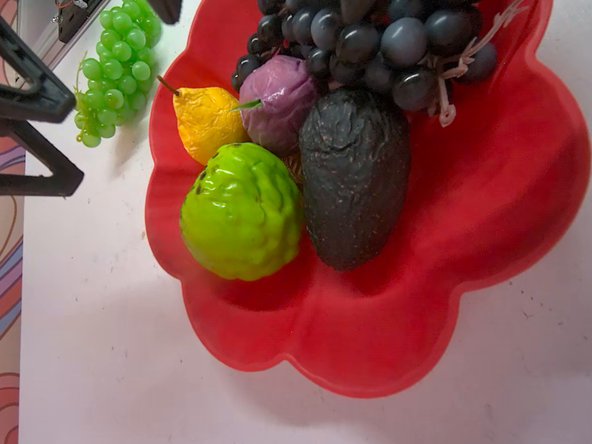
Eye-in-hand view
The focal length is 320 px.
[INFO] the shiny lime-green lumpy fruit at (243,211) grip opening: 0.069 meters
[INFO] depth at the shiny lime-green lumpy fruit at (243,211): 0.172 meters
